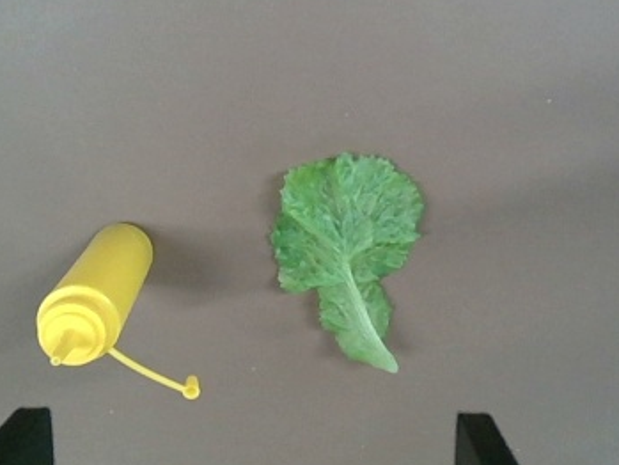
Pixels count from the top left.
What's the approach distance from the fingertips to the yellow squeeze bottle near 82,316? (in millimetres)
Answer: 215mm or so.
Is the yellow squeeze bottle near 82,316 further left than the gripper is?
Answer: Yes.
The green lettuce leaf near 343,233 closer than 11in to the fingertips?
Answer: No.
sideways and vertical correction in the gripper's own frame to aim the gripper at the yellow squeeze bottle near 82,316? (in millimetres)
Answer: It's 111mm left and 42mm down in the gripper's frame.
